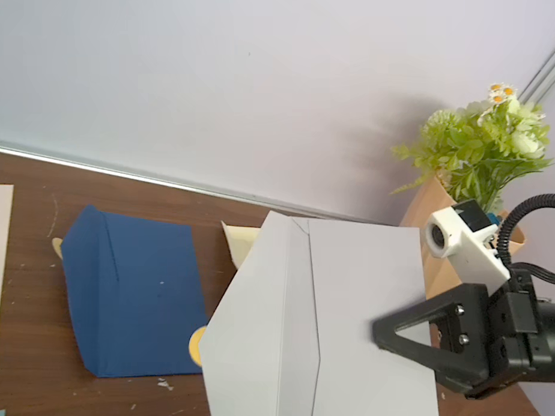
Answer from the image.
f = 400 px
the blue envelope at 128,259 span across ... 14.0cm
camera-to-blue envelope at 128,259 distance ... 46.5cm
